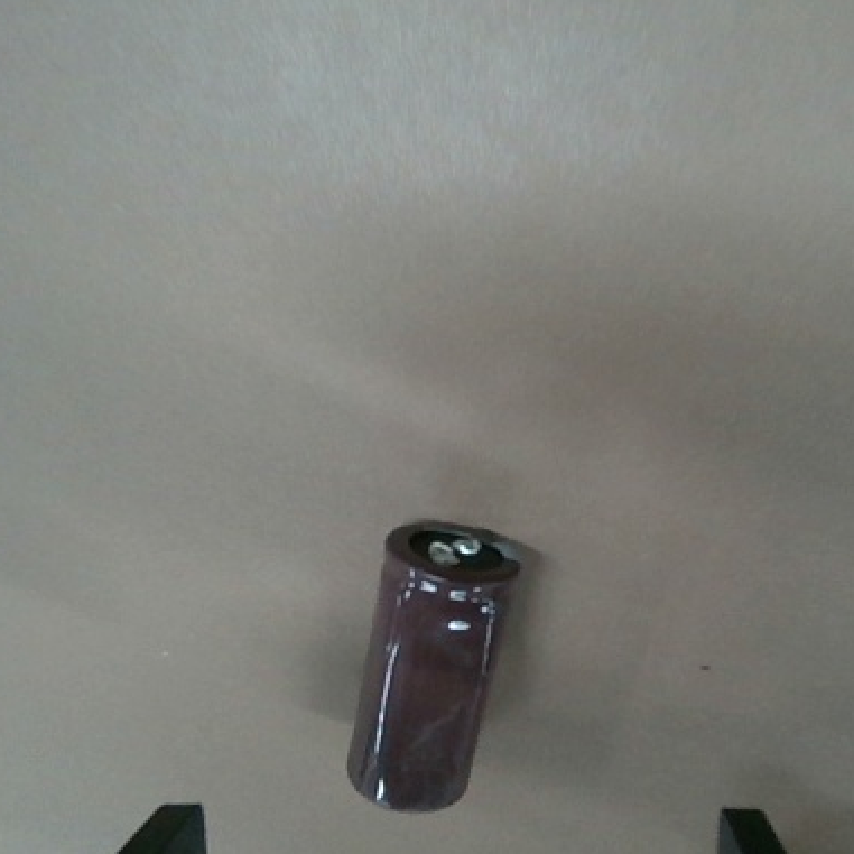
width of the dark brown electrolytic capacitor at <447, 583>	28 millimeters.
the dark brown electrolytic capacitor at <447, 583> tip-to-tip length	66 millimeters.
